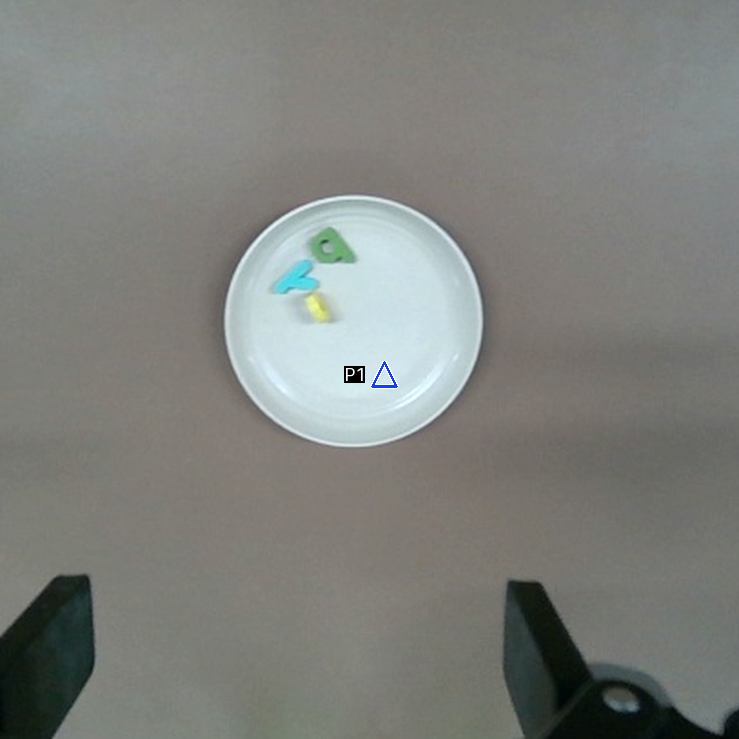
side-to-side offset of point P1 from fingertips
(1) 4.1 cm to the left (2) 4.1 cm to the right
(2) 4.1 cm to the right
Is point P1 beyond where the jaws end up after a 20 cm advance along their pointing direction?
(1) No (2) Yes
(2) Yes
